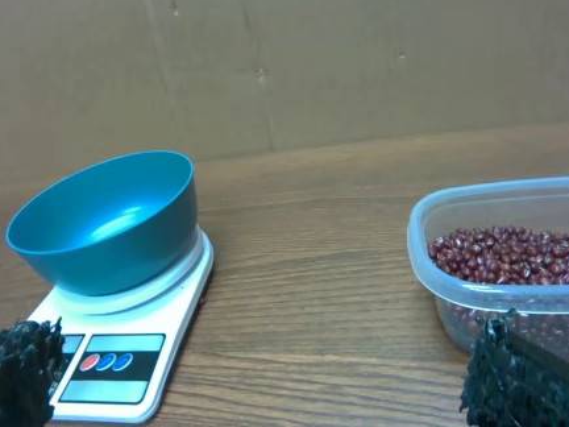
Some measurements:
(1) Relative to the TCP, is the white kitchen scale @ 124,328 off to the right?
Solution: No
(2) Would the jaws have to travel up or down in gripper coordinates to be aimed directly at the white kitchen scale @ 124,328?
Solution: Down
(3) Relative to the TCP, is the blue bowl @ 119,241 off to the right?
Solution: No
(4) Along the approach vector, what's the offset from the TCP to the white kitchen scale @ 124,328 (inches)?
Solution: 7.5 inches
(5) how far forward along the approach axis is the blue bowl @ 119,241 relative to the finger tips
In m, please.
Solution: 0.198 meters
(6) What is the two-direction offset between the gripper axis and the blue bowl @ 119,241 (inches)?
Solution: 4.4 inches left and 3.8 inches down
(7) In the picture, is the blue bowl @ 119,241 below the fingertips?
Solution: No
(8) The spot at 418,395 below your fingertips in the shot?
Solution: Yes
